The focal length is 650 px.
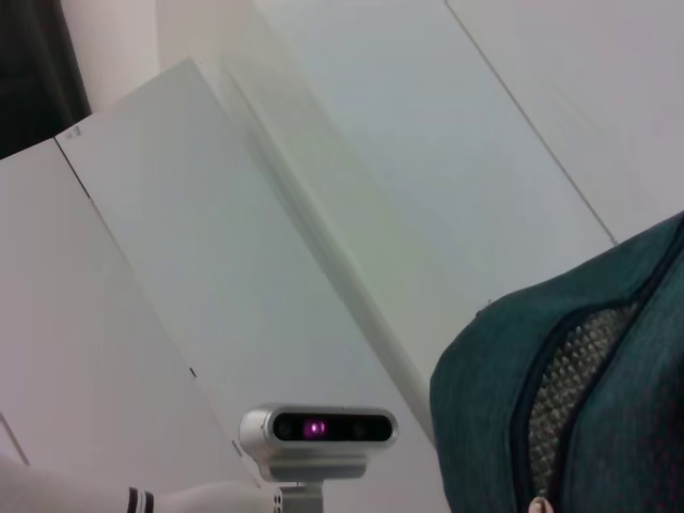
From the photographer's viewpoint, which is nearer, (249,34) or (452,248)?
(452,248)

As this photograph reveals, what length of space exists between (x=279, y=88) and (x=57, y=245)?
629 millimetres

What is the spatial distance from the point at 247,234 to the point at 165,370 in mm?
333

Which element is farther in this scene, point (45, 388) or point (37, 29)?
point (37, 29)

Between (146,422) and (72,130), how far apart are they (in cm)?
67.3

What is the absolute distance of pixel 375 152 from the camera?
977mm

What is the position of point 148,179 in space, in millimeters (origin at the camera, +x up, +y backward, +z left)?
(179, -1447, 448)

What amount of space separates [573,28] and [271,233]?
92.1 cm

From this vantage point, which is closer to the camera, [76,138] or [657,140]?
[657,140]

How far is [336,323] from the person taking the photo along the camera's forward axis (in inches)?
53.67

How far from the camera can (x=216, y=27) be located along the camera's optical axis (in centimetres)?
129.3

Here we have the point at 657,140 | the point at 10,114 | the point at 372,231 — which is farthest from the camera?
the point at 10,114

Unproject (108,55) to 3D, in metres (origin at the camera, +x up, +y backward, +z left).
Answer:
(0.714, -2.285, 0.841)

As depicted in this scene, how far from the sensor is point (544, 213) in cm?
72.3

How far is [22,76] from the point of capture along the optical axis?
4.003 meters

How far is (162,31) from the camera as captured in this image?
1.628 meters

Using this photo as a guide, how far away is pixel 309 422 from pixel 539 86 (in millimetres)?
431

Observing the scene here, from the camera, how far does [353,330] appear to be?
1359mm

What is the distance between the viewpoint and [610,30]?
0.548m

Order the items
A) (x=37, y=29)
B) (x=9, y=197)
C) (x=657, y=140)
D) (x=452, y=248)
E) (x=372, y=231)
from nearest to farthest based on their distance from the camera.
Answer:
(x=657, y=140), (x=452, y=248), (x=372, y=231), (x=9, y=197), (x=37, y=29)

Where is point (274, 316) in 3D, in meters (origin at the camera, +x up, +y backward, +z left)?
(-0.123, -1.374, 0.160)

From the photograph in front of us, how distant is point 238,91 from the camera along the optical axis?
4.467 ft

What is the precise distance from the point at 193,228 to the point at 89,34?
4.506ft
